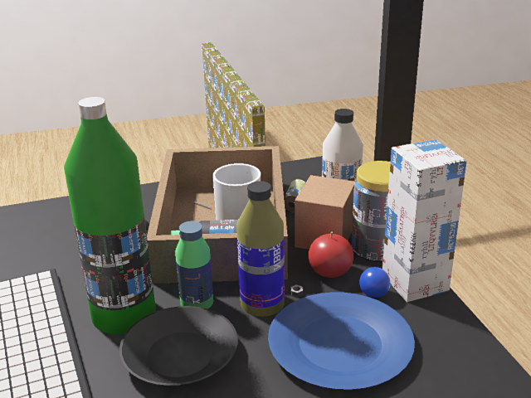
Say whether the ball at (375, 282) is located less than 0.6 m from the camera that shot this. nope
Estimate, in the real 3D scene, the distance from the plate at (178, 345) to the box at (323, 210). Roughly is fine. 0.30 m
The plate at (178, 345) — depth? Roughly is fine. 0.90 m
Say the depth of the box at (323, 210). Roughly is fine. 1.05 m
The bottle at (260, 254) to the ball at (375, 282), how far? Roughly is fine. 0.17 m
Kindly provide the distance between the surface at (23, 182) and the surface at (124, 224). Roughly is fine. 2.44 m
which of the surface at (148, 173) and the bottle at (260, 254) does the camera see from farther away the surface at (148, 173)
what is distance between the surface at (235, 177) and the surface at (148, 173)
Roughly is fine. 2.06 m
